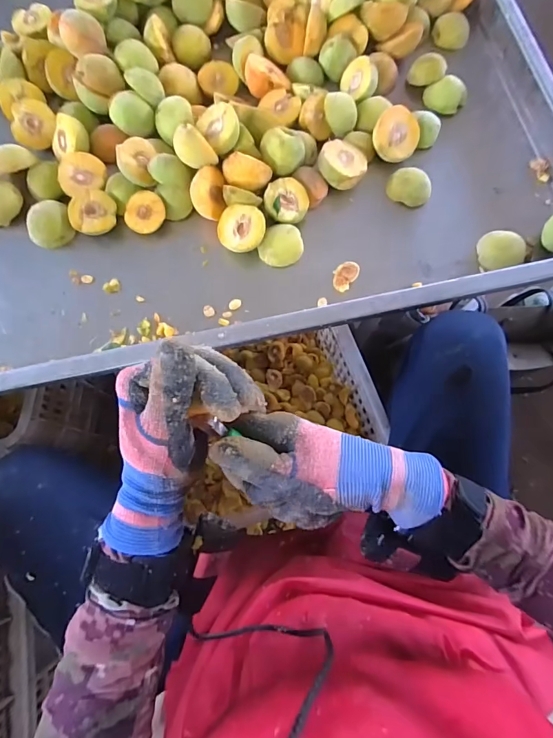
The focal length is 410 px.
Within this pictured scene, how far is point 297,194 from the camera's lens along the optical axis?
0.515 m

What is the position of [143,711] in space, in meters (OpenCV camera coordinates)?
(-0.086, 0.222, 0.267)

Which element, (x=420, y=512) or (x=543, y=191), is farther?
(x=543, y=191)

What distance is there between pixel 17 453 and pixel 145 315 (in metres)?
0.203

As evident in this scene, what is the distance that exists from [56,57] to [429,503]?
0.706 metres

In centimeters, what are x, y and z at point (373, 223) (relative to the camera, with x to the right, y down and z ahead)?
(12.8, -19.1, 54.1)

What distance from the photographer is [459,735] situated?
0.209 m

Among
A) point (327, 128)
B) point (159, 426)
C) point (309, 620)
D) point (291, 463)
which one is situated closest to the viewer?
point (159, 426)

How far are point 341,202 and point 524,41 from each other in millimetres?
352

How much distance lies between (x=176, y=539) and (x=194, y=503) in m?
0.395

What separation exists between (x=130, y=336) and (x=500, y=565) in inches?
16.77

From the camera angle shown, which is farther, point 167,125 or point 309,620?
point 167,125

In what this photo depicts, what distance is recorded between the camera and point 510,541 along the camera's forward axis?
260mm

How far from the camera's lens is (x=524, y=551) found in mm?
259

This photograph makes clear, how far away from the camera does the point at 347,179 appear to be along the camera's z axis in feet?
1.705

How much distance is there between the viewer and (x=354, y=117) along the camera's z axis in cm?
55.7

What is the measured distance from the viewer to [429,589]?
0.399 metres

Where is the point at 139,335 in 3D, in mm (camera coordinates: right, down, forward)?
(-165, -41, 492)

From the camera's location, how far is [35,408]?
1.942 ft

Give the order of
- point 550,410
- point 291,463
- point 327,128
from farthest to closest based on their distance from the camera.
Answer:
point 550,410, point 327,128, point 291,463

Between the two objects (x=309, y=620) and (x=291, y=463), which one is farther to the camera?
(x=309, y=620)

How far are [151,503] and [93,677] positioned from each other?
0.108 meters

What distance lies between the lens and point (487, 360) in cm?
40.7
